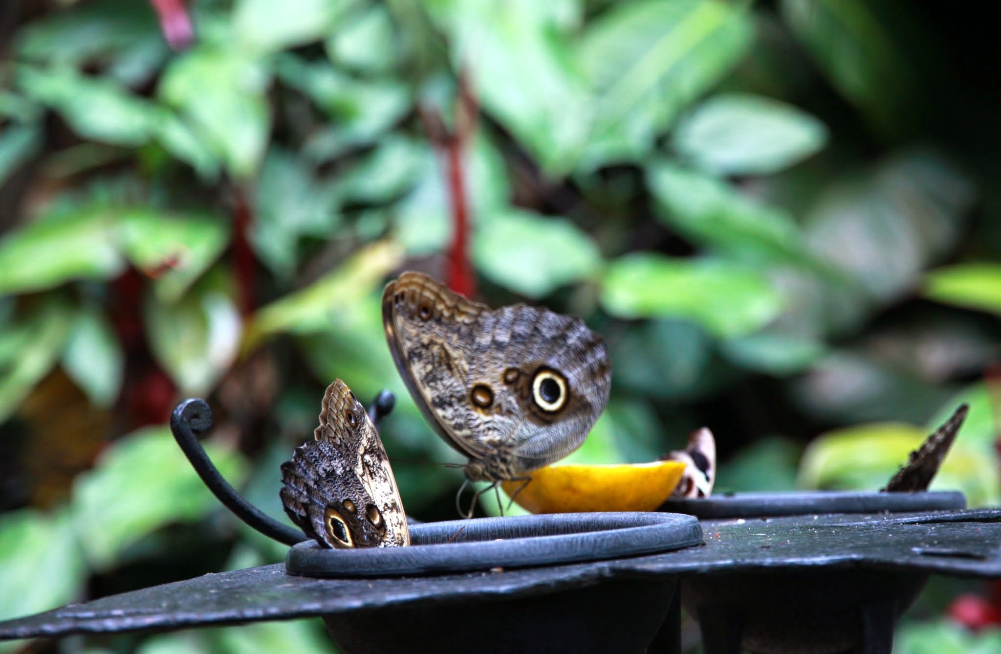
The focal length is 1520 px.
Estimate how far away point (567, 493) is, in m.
0.659
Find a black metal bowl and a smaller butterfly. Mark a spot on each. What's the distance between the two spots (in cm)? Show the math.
Black metal bowl: at (505, 543), depth ≈ 54.1 cm
Smaller butterfly: at (344, 480), depth ≈ 58.1 cm
Difference in the image plane ≈ 6.4 cm
Depth difference = 58.1 - 54.1 = 4.0 cm
Distance = √(difference in the image plane² + depth difference²) = √(6.4² + 4.0²) = 7.5 cm
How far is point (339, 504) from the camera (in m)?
0.577
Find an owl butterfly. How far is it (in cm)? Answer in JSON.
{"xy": [496, 376], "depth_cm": 65.5}
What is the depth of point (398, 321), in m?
0.632
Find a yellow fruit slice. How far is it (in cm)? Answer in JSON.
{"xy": [598, 487], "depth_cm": 65.0}
